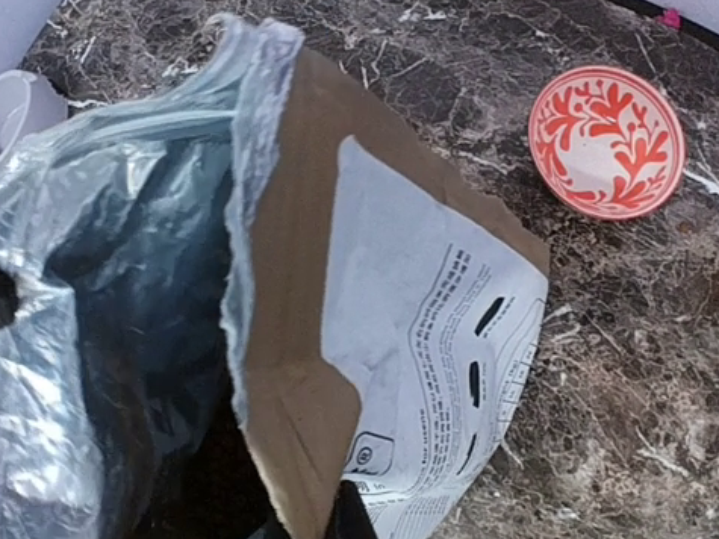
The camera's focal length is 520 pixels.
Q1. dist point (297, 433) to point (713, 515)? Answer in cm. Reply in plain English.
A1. About 38.9 cm.

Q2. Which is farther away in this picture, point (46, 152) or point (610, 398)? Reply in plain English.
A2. That's point (610, 398).

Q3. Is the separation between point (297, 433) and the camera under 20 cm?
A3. Yes

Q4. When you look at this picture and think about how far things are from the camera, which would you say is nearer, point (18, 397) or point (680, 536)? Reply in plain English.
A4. Point (18, 397) is nearer the lens.

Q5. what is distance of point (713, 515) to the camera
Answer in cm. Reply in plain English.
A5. 30.3 cm from the camera.

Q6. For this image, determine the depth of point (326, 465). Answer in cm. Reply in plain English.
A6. Roughly 8.8 cm from the viewpoint.

